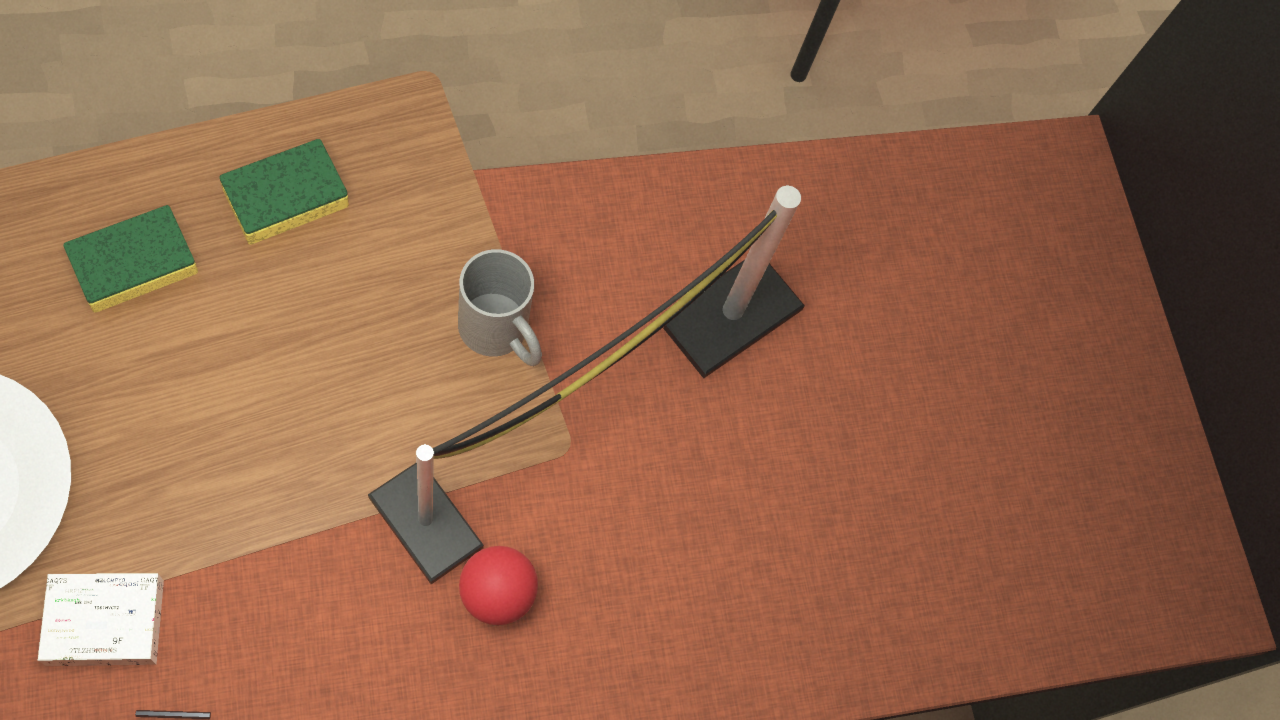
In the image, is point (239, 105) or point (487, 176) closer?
point (487, 176)

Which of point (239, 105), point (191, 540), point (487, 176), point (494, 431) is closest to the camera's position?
point (494, 431)

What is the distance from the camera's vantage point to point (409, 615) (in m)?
1.21

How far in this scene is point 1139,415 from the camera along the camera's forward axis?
1.38 m

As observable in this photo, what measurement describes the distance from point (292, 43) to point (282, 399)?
1.18 metres

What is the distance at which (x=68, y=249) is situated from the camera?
1260mm

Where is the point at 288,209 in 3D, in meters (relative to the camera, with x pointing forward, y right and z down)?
(1.302, -0.325, -0.139)

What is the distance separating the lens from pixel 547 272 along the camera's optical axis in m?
1.35

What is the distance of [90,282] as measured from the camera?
4.104 ft

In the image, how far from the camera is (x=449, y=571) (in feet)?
4.01

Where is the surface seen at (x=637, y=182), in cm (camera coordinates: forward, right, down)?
(139.7, -0.2, -17.6)

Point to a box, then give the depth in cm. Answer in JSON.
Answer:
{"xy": [101, 619], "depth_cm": 114.4}

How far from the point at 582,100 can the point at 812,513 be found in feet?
3.92

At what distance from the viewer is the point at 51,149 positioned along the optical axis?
2153 millimetres

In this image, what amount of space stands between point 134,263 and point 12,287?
11.3 centimetres

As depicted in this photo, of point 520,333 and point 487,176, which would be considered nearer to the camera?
point 520,333

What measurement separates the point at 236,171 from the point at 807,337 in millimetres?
560

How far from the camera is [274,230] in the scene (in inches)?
51.57
